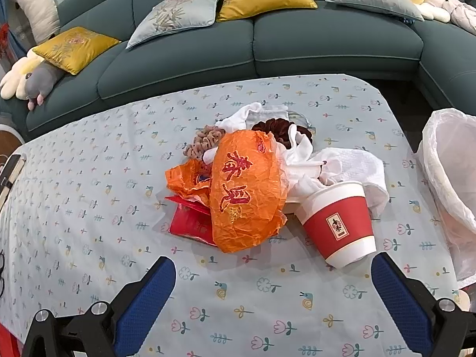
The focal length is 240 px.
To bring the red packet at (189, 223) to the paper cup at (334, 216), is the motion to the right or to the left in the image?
right
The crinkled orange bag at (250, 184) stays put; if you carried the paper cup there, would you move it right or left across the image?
left
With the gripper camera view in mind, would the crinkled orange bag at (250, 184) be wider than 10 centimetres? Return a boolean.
false
